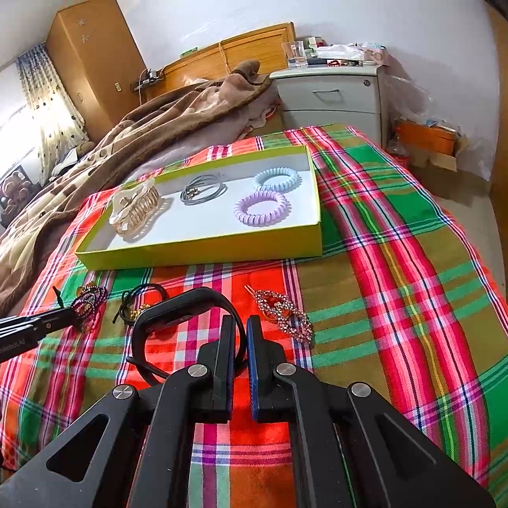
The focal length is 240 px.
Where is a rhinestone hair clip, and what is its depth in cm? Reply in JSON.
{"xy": [285, 313], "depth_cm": 15.9}
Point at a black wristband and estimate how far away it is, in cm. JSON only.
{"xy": [178, 313], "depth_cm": 12.3}
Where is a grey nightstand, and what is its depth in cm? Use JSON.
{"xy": [333, 97], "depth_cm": 64.3}
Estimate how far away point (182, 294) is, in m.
0.125
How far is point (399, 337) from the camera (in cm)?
12.1
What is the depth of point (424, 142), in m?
0.679
